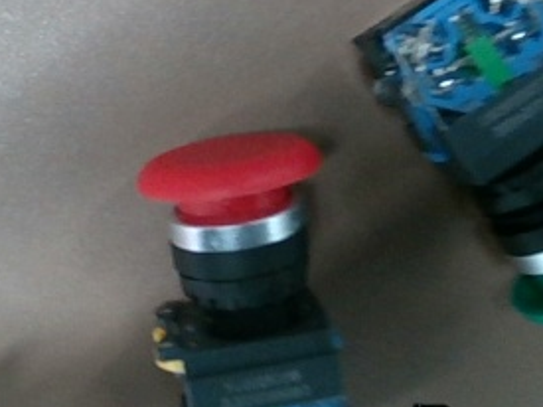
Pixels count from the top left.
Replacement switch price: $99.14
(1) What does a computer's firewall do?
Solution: It filters network traffic to block unwanted connections.
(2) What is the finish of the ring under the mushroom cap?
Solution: Shiny, silvery metal
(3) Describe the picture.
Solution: A red mushroom-style push button with a black body lies on a brownish-grey surface, with a second, green-capped switch with blue parts partly visible at the right.
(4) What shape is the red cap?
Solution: It is a wide, rounded mushroom shape.
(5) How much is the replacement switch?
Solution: $99.14
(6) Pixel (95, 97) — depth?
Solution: Looks like 0.17 metres.
